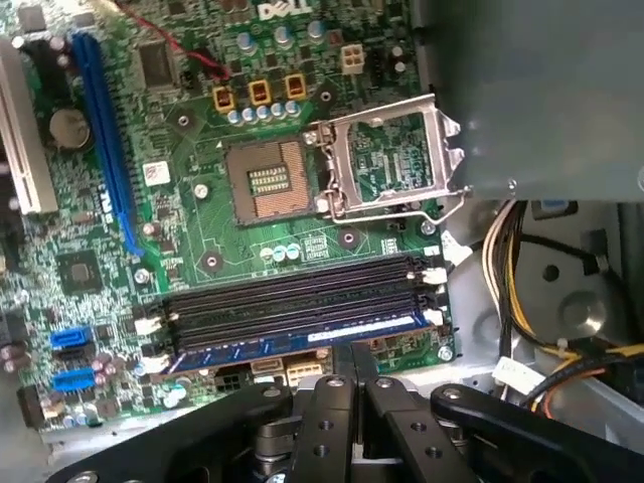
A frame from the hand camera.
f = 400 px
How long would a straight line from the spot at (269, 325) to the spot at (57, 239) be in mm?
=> Somewhere around 123 mm.
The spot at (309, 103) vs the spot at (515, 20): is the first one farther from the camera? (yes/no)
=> Yes.
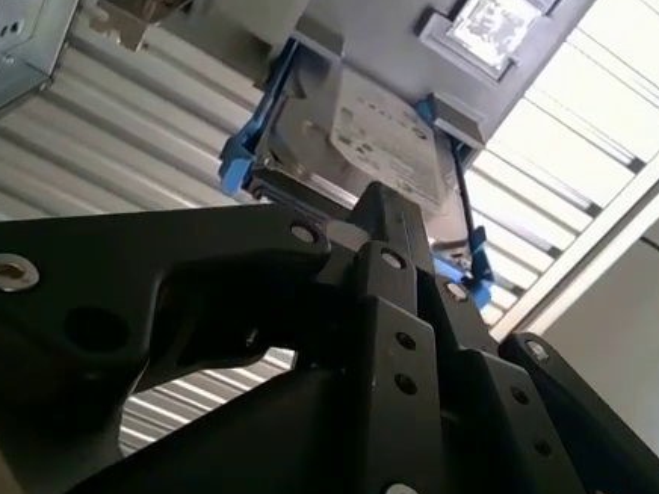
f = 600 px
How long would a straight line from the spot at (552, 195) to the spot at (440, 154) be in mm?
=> Somewhere around 120 mm.
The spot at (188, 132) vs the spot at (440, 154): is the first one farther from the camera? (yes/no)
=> Yes.
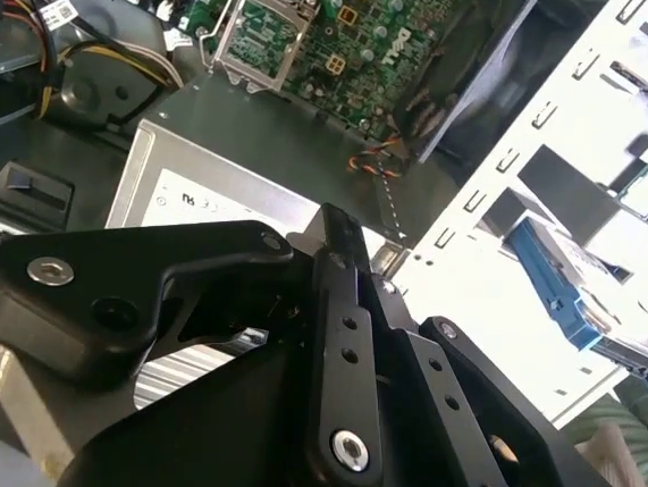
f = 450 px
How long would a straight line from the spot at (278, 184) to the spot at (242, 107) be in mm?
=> Somewhere around 87 mm.
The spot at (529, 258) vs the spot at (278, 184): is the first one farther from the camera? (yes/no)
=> Yes.
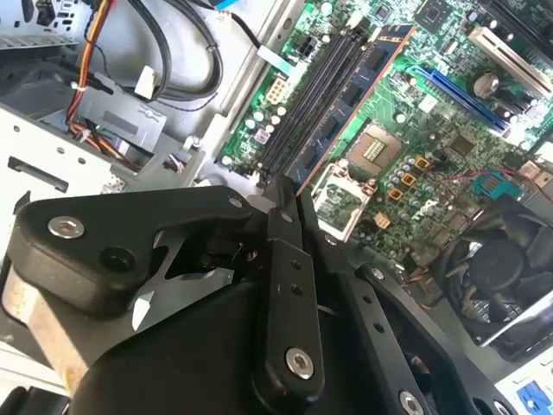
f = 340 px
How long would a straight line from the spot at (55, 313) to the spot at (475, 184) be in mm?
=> Somewhere around 360 mm.
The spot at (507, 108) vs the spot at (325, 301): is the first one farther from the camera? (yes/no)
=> Yes.
